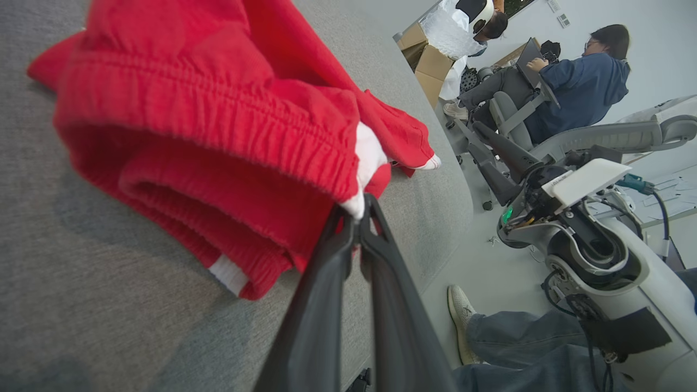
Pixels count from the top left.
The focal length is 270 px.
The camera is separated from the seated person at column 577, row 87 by 47.1 inches.
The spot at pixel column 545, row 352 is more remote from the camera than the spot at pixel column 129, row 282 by 20.7 inches.
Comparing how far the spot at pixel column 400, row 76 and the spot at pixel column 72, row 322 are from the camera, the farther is the spot at pixel column 400, row 76.
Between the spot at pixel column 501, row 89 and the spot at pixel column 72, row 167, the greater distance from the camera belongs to the spot at pixel column 501, row 89.
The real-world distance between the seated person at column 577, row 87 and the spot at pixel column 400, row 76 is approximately 50.2 inches.
